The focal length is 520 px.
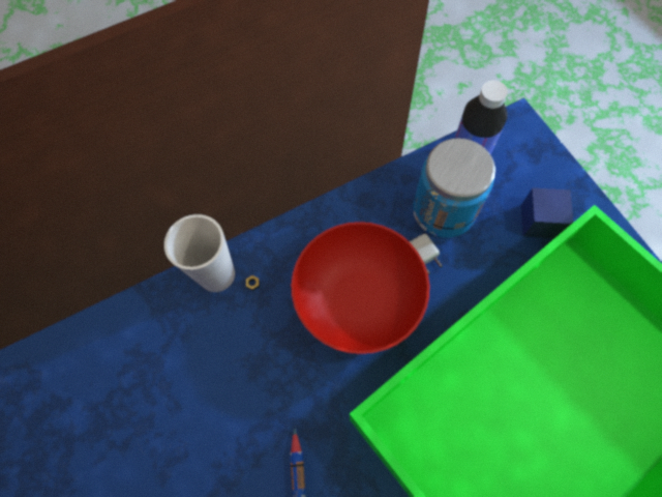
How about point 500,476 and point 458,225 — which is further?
point 458,225

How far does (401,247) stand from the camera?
64.8 centimetres

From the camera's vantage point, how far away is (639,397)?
1.992 feet

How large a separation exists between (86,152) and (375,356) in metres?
0.556

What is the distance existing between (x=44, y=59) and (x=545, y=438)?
0.765 meters

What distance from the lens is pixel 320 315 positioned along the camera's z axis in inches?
25.36

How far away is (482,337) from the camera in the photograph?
2.096ft

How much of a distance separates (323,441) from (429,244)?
27.4cm

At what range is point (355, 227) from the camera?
2.138 ft

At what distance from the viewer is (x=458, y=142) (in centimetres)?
61.5

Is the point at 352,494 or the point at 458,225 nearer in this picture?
the point at 352,494

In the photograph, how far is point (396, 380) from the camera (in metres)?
0.552

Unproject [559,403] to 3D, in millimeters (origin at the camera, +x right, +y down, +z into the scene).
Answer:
(266, 180, 607)

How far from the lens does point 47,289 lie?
1.091 metres

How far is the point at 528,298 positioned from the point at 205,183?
665 millimetres

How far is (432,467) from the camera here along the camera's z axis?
1.918ft

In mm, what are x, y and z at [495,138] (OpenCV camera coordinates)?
(210, -140, 663)

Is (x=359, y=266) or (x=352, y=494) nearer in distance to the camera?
(x=352, y=494)

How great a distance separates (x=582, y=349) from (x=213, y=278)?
45.2 cm

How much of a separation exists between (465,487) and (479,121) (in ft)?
1.390

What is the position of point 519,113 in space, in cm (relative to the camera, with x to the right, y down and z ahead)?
(27.8, -19.9, 76.6)
